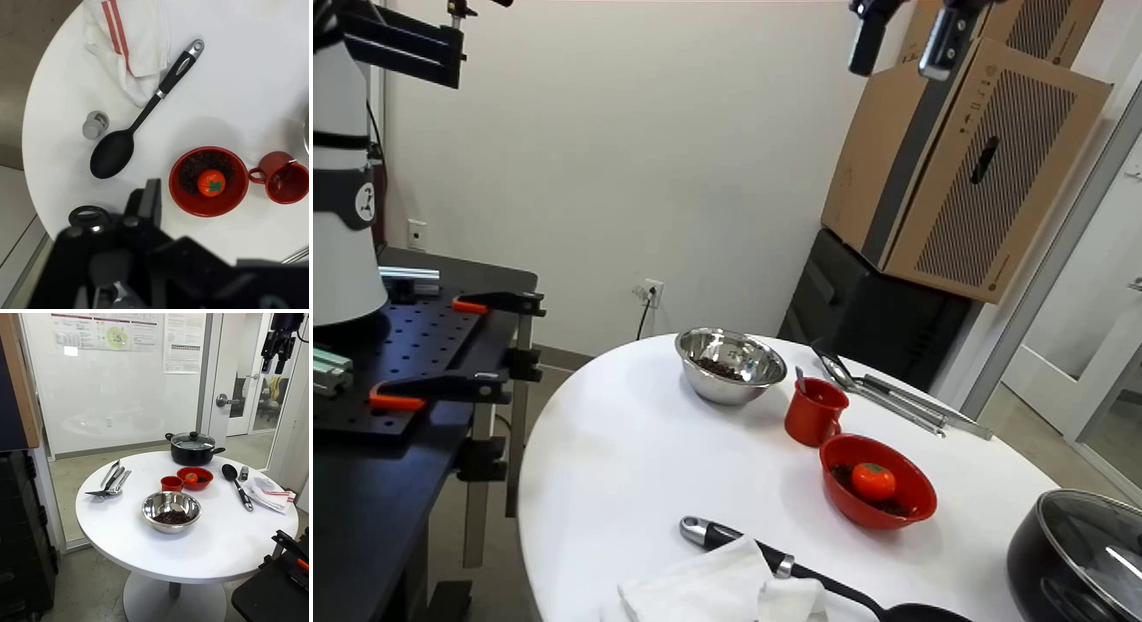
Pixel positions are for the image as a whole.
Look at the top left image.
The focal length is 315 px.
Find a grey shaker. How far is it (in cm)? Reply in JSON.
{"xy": [95, 124], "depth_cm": 59.6}
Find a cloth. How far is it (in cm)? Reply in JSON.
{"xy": [144, 46], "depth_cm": 57.9}
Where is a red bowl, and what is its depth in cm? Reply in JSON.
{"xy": [208, 207], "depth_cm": 67.8}
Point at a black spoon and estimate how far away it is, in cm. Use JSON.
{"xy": [112, 155], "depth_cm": 64.2}
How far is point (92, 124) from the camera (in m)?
0.596
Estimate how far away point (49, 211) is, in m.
0.729
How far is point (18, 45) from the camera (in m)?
1.306
